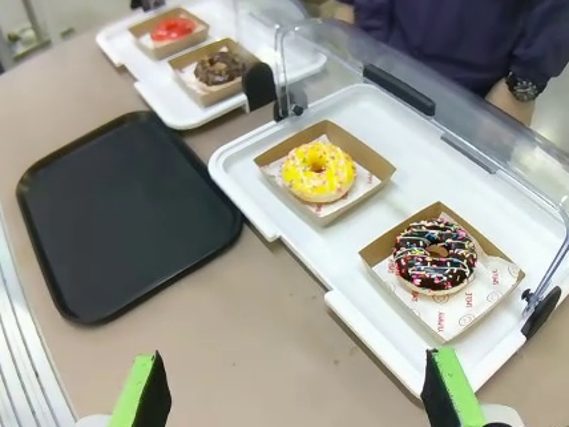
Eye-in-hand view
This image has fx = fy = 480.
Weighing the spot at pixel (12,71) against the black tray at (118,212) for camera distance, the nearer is the black tray at (118,212).
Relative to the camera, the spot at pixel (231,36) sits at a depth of 93cm.
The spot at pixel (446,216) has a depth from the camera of 54cm.
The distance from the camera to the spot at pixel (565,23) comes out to 61cm.
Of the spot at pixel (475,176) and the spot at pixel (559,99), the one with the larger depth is the spot at pixel (559,99).
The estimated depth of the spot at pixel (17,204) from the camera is 65cm.
